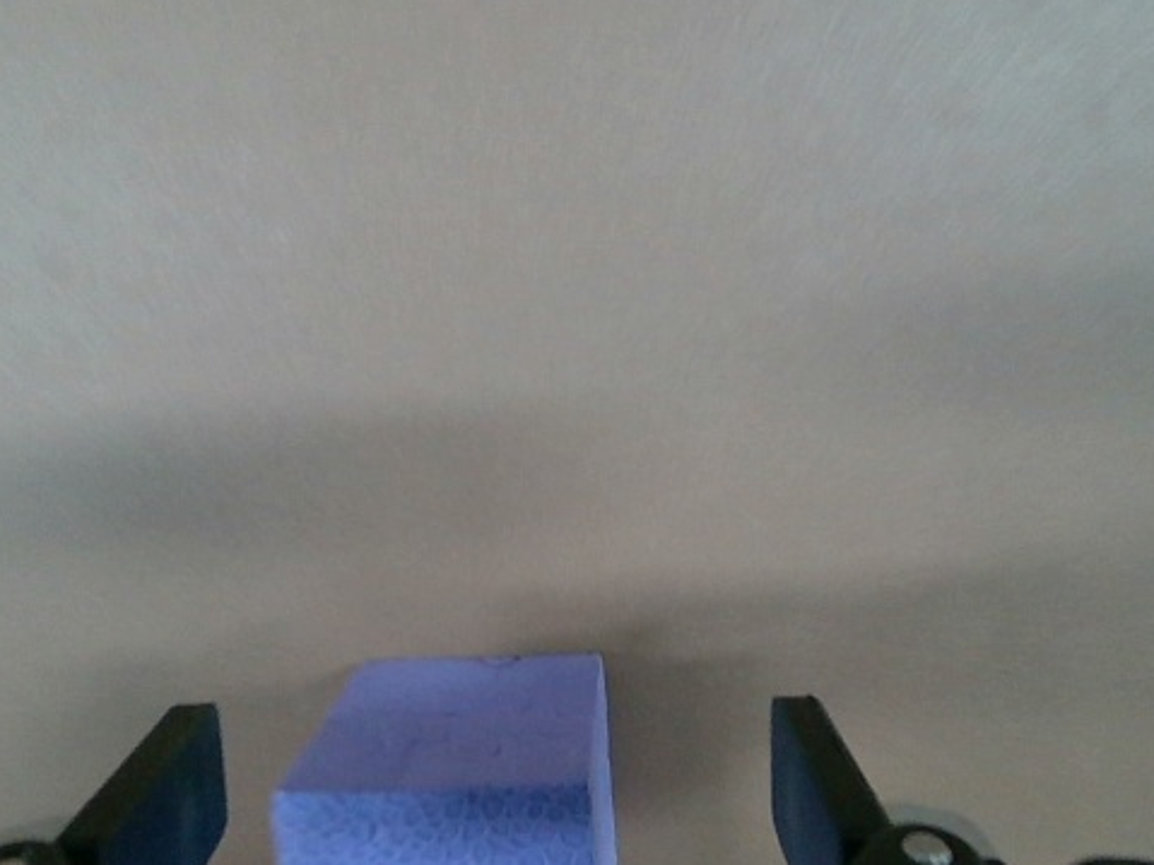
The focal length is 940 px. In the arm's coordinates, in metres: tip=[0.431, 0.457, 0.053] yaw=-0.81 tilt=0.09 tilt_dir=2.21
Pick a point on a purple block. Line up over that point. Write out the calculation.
Purple block: at (449, 803)
Where the gripper would land: (532, 613)
Error right in the image ≈ -0.006 m
Error up in the image ≈ -0.008 m
Image right, in the arm's axes = (cos(yaw), sin(yaw)) = (cos(-0.81), sin(-0.81)) = (0.689, -0.724)
Image up, in the arm's axes = (-sin(yaw), cos(yaw)) = (0.724, 0.689)
Move = error right × image right + error up × image up = -0.006 × (0.689, -0.724) + (-0.008) × (0.724, 0.689) = (-0.010, -0.001) m
Target = tip + move = (0.431, 0.457) + (-0.010, -0.001) = (0.421, 0.456) m
Distance to move = √((-0.010)² + (-0.001)²) = 0.010 m
Lined up to begin with (within 0.02 m)? 0.010 < 0.02, so yes
